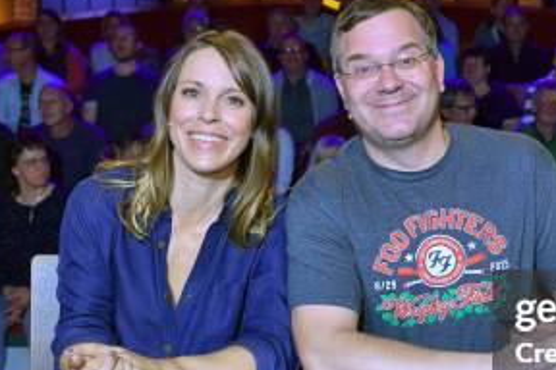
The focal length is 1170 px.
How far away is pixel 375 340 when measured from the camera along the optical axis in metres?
1.62

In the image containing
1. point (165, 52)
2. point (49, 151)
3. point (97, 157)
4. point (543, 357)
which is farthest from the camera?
point (165, 52)

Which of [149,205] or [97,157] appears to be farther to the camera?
[97,157]

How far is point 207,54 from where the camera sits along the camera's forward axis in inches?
74.1

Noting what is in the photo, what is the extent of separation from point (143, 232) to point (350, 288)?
37cm

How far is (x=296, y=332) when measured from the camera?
1.72 metres

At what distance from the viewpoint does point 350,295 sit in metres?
1.71

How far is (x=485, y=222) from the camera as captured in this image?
5.96 ft

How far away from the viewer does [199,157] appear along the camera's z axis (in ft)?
6.12

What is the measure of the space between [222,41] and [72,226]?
0.38 metres

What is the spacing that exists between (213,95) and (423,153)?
35 cm

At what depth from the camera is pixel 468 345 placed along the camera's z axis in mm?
1791

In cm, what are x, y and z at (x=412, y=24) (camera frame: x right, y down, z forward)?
(21, -25, 182)

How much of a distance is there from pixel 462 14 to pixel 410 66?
7.91 metres

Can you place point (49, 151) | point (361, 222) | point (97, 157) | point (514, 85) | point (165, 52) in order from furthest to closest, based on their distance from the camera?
point (165, 52) > point (514, 85) > point (97, 157) > point (49, 151) > point (361, 222)

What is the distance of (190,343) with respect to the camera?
73.7 inches

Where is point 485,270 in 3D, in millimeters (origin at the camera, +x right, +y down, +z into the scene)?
(323, 134, 1804)

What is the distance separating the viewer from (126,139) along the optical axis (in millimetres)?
5687

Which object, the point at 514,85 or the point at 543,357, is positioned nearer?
the point at 543,357

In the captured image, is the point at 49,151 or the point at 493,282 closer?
the point at 493,282

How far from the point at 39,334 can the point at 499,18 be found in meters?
6.21

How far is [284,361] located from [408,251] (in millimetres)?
252

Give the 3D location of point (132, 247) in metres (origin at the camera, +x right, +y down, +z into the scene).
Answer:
(-0.23, 0.10, 1.90)
